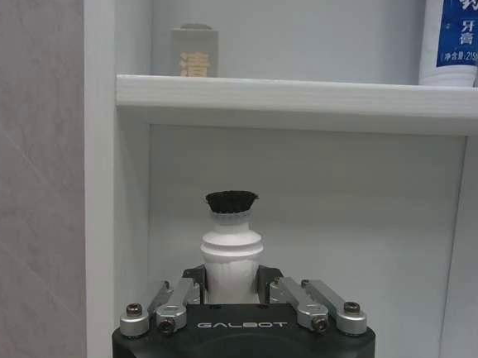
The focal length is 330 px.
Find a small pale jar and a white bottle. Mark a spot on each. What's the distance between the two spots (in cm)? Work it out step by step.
Small pale jar: pixel (194, 53), depth ≈ 21.4 cm
White bottle: pixel (231, 255), depth ≈ 20.9 cm
Difference across the image ≈ 13.6 cm
Depth difference = 21.4 − 20.9 = 0.5 cm
Total distance = √(difference across the image² + depth difference²) = √(13.6² + 0.5²) = 13.6 cm
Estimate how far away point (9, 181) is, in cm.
29.4
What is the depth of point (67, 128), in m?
0.286
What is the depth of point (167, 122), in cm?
25.8
